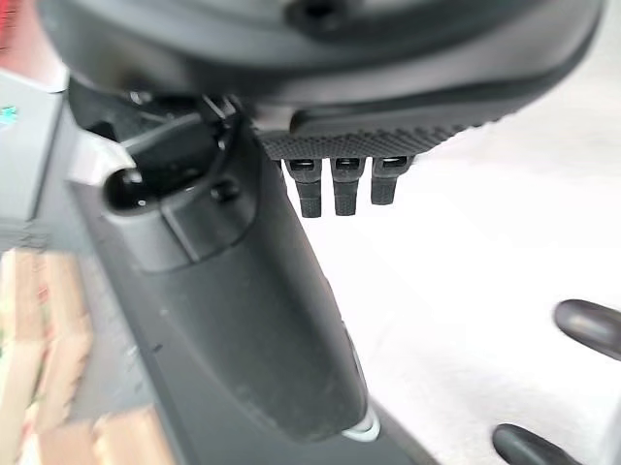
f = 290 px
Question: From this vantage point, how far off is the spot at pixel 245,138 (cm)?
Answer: approx. 6.1 cm

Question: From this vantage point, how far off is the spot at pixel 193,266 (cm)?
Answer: approx. 6.0 cm

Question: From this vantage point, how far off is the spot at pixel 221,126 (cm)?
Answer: approx. 5.8 cm

